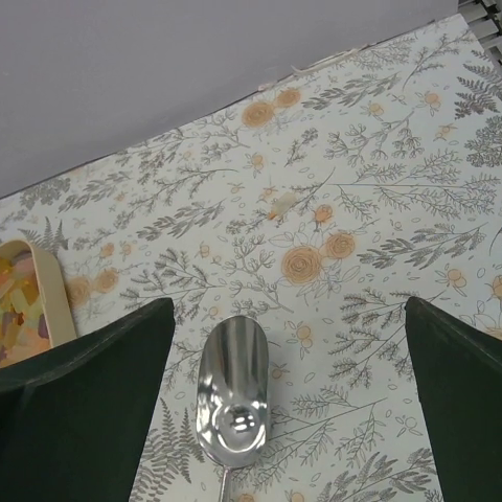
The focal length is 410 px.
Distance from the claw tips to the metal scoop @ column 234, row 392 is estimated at 7.6 inches.
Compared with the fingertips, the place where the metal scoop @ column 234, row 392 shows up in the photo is lower.
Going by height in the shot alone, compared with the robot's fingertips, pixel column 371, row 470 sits lower.
